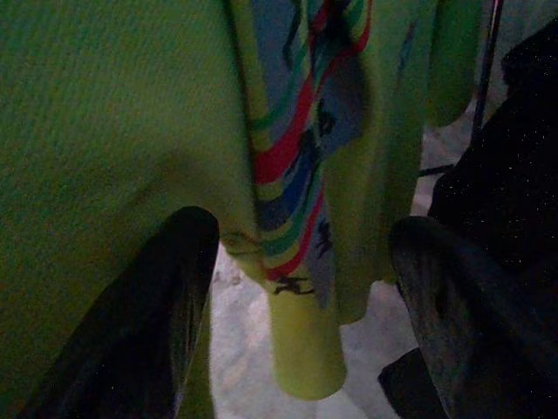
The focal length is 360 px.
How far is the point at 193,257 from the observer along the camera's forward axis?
0.255 feet

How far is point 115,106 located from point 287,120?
51 mm

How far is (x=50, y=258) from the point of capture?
0.069 meters

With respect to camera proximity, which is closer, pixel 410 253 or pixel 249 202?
pixel 410 253

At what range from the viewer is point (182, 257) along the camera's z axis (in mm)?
74

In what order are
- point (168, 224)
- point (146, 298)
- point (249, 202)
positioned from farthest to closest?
point (249, 202) > point (168, 224) > point (146, 298)

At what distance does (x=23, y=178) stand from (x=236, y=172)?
0.186ft

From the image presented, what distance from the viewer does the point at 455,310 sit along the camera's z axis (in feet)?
0.221

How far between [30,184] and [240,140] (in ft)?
0.179

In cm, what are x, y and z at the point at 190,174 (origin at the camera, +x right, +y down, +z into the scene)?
(-2.4, -0.9, 9.2)

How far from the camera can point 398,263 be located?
0.322 feet

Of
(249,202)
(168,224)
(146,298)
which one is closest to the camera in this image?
(146,298)

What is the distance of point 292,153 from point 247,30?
4.1cm

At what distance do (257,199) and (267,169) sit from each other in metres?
0.015

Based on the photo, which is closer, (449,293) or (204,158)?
(449,293)

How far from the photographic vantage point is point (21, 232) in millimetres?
63

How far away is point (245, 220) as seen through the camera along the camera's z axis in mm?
127

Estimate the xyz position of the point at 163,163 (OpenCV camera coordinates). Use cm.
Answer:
(-2.7, -1.1, 8.2)

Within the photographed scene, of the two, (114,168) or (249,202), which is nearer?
(114,168)

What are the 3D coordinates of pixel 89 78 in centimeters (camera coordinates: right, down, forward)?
(-3.5, -2.4, 6.4)

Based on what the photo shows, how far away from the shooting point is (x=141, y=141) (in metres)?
0.074

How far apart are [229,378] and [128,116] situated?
670 mm

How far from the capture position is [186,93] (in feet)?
0.267
